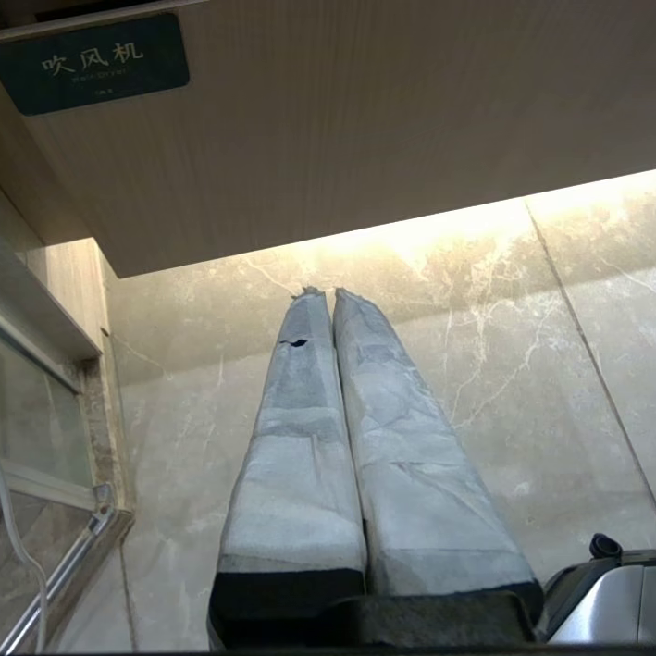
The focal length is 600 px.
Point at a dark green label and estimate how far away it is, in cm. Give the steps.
Location: (89, 62)
Endpoints: (0, 81), (184, 48)
Size in the image = √((184 − 0)² + (81 − 48)²) = 187 px
True size ≈ 11.4 cm
Depth = focal length × true size / size in the image = 600 × 11.4 / 187 = 36.6 cm
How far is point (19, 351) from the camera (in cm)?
51.5
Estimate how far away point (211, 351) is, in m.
0.721
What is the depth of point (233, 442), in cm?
68.3
